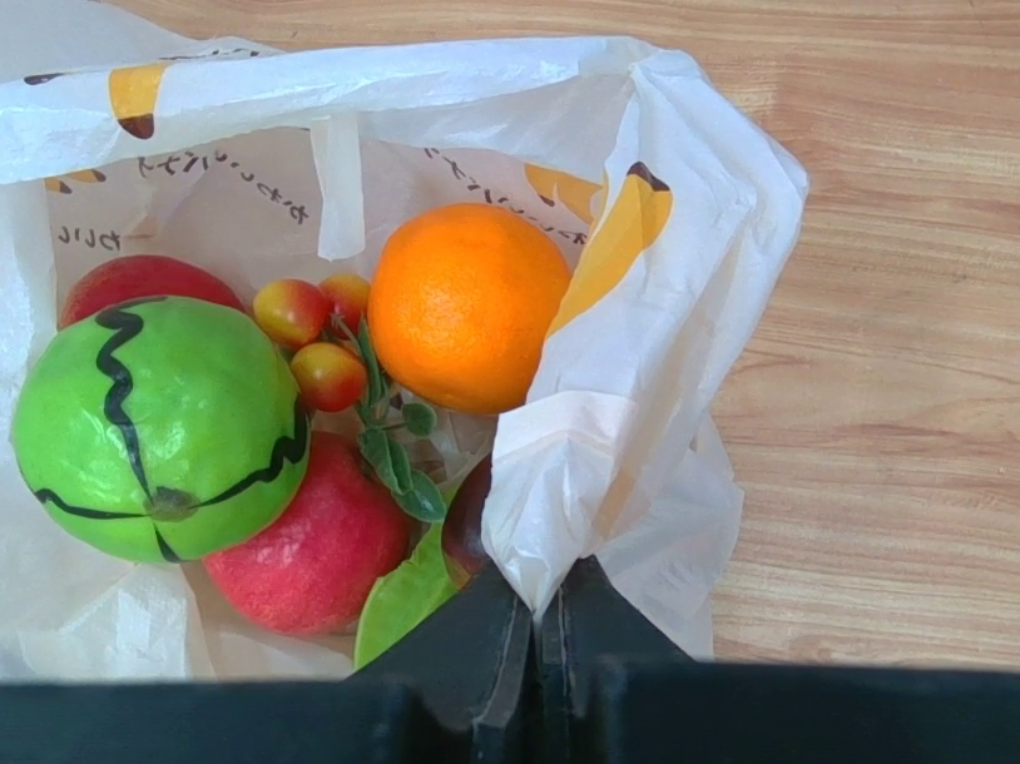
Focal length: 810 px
**Question:** Give your best guess for how wide the green round fruit is. Measure in cm. Tell me briefly.
**Answer:** I'd put it at 7.6 cm.

**Question:** The red apple seen at <296, 578> from the yellow banana seen at <642, 208>, distance? Measure in cm. Tell me briefly.
**Answer:** Around 20.3 cm.

**Question:** How far apart are the green round fruit seen at <163, 417> and the plastic bag seen at <24, 139> in real space, point to point? Measure in cm. Tell me briefly.
**Answer:** About 7.2 cm.

